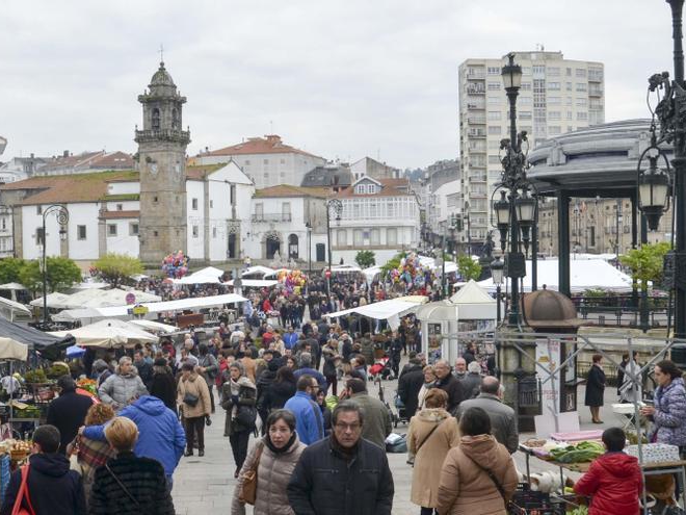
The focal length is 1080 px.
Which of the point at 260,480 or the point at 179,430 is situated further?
the point at 179,430

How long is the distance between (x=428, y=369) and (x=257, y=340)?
46.8 feet

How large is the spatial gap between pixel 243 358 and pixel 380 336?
10.8 meters

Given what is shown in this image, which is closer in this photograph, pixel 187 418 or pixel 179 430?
pixel 179 430

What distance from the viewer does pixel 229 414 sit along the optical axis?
1390cm

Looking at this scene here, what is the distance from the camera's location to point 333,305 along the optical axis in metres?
47.2

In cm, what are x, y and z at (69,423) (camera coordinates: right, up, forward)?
(-258, -157, 1015)

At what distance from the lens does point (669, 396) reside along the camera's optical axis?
30.3 ft

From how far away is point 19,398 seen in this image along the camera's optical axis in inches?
650

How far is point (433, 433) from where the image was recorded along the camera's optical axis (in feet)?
28.1

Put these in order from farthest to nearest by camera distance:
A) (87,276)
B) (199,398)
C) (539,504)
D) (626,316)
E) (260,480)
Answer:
1. (87,276)
2. (626,316)
3. (199,398)
4. (539,504)
5. (260,480)

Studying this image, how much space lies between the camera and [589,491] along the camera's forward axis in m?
7.79

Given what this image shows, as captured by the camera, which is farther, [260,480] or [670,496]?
[670,496]

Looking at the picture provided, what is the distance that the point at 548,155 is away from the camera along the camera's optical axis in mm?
24529

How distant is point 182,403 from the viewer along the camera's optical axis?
577 inches

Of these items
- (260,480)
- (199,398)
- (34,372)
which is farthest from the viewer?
(34,372)

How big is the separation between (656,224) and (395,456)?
4724mm

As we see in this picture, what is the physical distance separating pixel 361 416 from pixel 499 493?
136 centimetres

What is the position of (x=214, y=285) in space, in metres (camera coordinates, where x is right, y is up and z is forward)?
(-7.67, -1.68, 64.28)

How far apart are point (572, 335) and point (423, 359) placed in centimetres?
879

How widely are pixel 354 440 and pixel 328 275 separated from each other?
47.5 metres

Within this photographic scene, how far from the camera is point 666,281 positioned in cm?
1046

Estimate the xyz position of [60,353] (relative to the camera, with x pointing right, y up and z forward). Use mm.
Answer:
(-4531, -1536, 17283)
